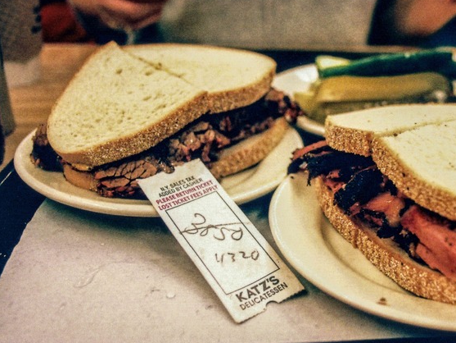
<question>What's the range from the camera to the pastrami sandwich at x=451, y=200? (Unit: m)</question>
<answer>0.320</answer>
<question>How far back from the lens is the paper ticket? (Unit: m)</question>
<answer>0.353</answer>
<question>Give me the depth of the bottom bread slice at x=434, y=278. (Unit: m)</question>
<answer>0.326</answer>
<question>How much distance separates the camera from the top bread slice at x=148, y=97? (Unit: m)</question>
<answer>0.443</answer>
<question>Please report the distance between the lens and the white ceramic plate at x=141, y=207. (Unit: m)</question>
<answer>0.373</answer>
